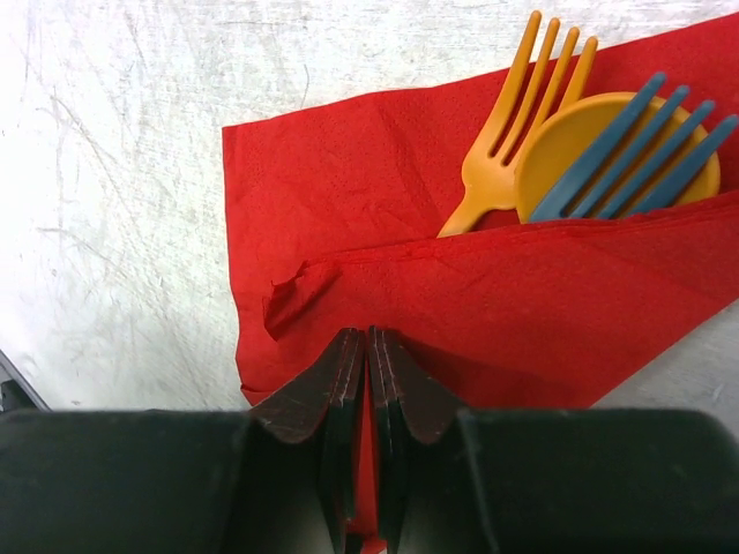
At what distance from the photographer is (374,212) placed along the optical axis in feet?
0.500

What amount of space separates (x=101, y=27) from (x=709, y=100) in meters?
0.298

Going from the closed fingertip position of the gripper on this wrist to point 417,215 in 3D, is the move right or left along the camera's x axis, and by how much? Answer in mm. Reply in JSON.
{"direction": "right", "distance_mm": 19}

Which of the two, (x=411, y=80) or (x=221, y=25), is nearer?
(x=411, y=80)

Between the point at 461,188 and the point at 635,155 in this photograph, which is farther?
the point at 461,188

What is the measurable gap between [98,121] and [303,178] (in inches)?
7.29

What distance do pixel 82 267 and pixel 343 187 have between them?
9.98 inches

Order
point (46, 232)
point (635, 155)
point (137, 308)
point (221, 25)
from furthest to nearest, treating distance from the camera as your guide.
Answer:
point (46, 232) > point (137, 308) > point (221, 25) > point (635, 155)

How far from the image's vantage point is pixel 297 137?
6.72 inches

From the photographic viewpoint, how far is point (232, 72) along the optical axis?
7.61 inches

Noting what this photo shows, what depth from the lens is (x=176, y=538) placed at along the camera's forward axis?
2.8cm

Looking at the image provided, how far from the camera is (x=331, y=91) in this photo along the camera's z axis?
0.162 metres

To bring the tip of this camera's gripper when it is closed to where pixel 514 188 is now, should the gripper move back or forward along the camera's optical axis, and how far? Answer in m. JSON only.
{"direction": "back", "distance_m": 0.031}

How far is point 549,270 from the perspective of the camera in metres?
0.114

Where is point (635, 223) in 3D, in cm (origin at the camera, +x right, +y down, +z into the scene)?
(6.1, -1.2, 10.2)

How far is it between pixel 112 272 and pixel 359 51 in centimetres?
22.6

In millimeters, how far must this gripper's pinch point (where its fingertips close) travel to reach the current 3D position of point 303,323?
30

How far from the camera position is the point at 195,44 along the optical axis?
0.679 ft

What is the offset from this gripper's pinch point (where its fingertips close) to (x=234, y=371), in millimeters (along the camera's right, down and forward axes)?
(-62, 28, 73)

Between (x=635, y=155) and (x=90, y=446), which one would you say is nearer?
(x=90, y=446)

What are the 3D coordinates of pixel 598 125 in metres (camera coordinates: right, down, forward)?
(0.053, -0.034, 0.103)

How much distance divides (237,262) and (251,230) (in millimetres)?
17

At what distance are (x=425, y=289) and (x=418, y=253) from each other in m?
0.011

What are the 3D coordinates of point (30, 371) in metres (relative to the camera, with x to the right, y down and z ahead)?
(-0.322, 0.091, 0.430)

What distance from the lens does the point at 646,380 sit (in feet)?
0.374

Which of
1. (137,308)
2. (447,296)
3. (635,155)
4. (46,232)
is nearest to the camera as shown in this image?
(635,155)

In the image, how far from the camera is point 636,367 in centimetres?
11.0
